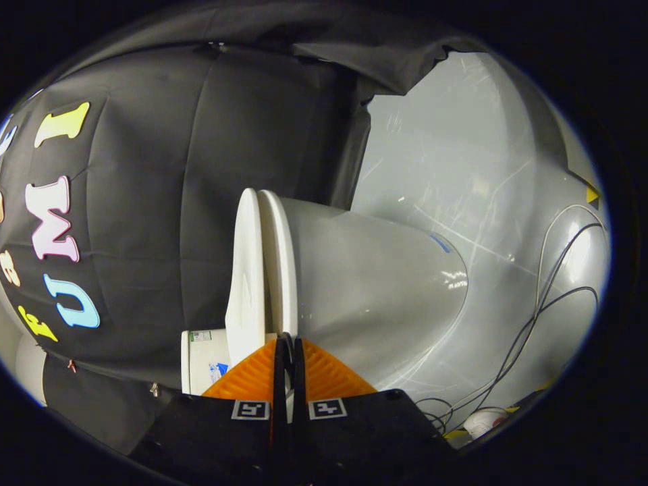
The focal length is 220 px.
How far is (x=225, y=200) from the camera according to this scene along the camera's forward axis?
0.637 metres

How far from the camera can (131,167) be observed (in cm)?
44.4

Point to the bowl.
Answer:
[372,283]

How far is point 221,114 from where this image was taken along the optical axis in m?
0.514

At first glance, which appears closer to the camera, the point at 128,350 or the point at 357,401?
the point at 357,401

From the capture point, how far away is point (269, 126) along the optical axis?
0.600 metres

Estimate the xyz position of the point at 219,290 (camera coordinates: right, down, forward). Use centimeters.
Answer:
(-38.7, 20.5, 74.4)

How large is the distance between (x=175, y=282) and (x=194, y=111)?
0.676 m

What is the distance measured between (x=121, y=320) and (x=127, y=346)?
215 millimetres

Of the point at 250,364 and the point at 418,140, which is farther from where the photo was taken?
the point at 418,140

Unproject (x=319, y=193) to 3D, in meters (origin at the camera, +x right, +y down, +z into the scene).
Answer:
(-0.012, -0.203, 0.773)

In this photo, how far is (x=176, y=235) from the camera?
0.601 meters

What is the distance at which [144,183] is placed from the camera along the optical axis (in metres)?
0.490

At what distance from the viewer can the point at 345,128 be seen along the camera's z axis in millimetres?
716

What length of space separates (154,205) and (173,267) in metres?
0.259

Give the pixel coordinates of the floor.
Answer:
[460, 169]

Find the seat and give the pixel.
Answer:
(279,260)

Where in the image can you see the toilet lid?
[247,270]

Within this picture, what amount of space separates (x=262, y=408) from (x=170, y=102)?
79.9 centimetres

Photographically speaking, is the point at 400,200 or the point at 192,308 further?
the point at 192,308

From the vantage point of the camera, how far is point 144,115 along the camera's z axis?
1.280 feet
